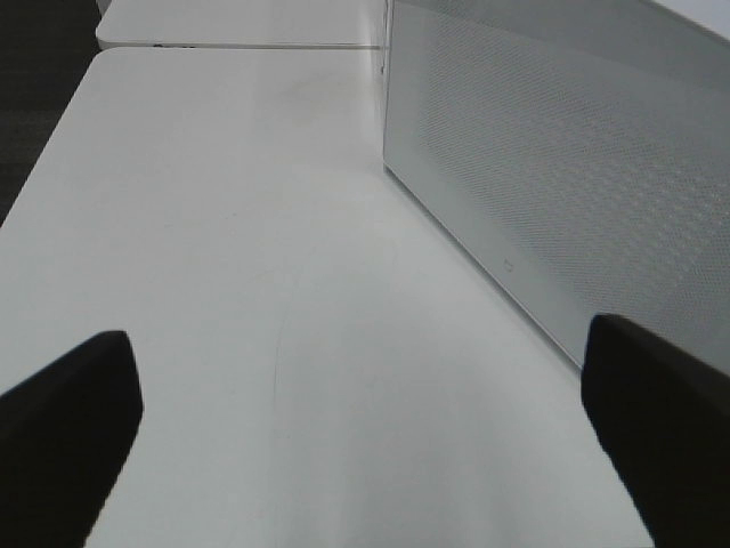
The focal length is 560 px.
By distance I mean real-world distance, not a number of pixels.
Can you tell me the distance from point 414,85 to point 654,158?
20.8 centimetres

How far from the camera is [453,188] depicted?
17.74 inches

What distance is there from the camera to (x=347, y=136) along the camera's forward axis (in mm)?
582

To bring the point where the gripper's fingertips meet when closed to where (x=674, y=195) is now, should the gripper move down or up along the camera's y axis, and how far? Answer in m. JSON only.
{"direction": "up", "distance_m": 0.058}

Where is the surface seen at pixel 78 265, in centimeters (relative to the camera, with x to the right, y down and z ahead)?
(-23.2, 1.3, 46.2)

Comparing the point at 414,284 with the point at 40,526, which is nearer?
the point at 40,526

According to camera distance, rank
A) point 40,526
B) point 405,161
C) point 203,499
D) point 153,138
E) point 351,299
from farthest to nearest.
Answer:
1. point 153,138
2. point 405,161
3. point 351,299
4. point 203,499
5. point 40,526

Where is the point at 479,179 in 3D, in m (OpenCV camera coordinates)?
(0.086, -0.051, 0.415)

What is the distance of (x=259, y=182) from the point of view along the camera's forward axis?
534 mm

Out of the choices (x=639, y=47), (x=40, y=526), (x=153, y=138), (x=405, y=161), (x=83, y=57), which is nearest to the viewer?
(x=40, y=526)

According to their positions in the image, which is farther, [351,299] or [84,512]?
[351,299]

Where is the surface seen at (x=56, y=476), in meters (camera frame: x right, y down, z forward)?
(-0.050, 0.037, 0.092)

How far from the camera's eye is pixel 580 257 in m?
0.354

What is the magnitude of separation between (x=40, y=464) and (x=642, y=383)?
0.101m

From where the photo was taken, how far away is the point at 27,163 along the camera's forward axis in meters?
1.589

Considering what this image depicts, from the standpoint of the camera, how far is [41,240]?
0.480 meters

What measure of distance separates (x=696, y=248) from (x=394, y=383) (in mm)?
206

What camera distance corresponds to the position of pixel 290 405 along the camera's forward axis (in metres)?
0.383

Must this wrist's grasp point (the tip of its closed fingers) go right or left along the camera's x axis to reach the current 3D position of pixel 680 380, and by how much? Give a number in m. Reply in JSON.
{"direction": "right", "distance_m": 0.051}

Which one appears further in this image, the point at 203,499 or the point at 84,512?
the point at 203,499

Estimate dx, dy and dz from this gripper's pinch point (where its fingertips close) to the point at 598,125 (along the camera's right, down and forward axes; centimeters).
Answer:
(12.6, -9.8, 18.3)

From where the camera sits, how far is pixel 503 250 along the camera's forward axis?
0.423 meters

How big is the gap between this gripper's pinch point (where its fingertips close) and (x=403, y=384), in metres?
0.282

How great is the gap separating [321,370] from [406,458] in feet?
0.278

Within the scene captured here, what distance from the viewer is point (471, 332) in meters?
0.424

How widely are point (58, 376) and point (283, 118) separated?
531mm

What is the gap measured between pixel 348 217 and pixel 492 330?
16.3cm
